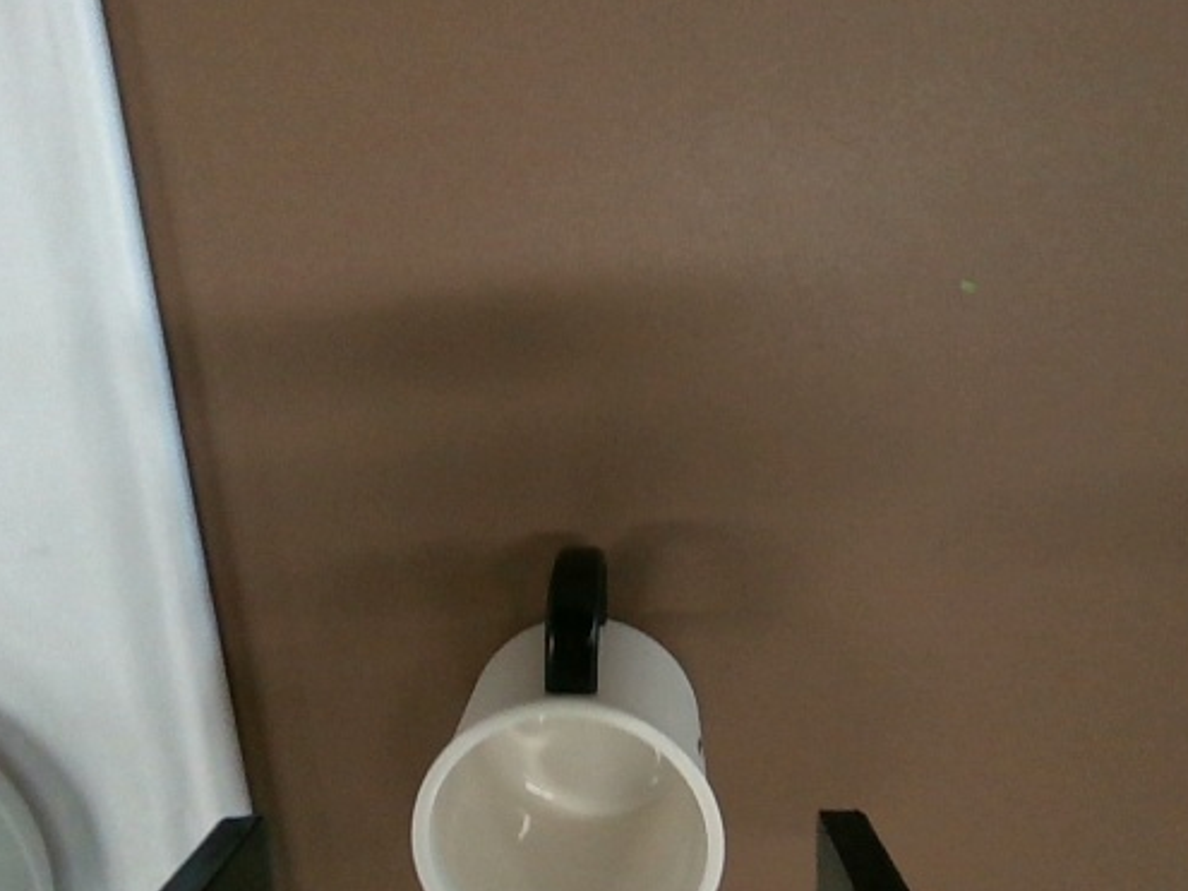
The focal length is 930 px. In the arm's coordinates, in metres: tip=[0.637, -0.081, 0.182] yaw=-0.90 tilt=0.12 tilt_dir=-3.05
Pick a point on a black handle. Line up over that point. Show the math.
Black handle: at (577, 594)
Spot straight below the gripper: (598, 575)
Offset right in the image: about -0.006 m
Offset up in the image: about -0.003 m
Image right, in the arm's axes = (cos(yaw), sin(yaw)) = (cos(-0.90), sin(-0.90)) = (0.622, -0.783)
Image up, in the arm's axes = (-sin(yaw), cos(yaw)) = (0.783, 0.622)
Move = offset right * image right + offset up * image up = -0.006 * (0.622, -0.783) + (-0.003) * (0.783, 0.622) = (-0.006, 0.003) m
Target = tip + move = (0.637, -0.081) + (-0.006, 0.003) = (0.631, -0.078) m
Length of the move = sqrt((-0.006)^2 + 0.003^2) = 0.007 m
Lined up to begin with (within 0.02 m)? 0.007 < 0.02, so yes
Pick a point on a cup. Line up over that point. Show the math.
Cup: at (565, 812)
Spot straight below the gripper: (598, 575)
Offset right in the image: about -0.016 m
Offset up in the image: about -0.107 m
Image right, in the arm's axes = (cos(yaw), sin(yaw)) = (cos(-0.90), sin(-0.90)) = (0.622, -0.783)
Image up, in the arm's axes = (-sin(yaw), cos(yaw)) = (0.783, 0.622)
Move = offset right * image right + offset up * image up = -0.016 * (0.622, -0.783) + (-0.107) * (0.783, 0.622) = (-0.094, -0.054) m
Target = tip + move = (0.637, -0.081) + (-0.094, -0.054) = (0.543, -0.135) m
Length of the move = sqrt((-0.094)^2 + (-0.054)^2) = 0.108 m
Lined up to begin with (within 0.02 m)? 0.108 >= 0.02, so no
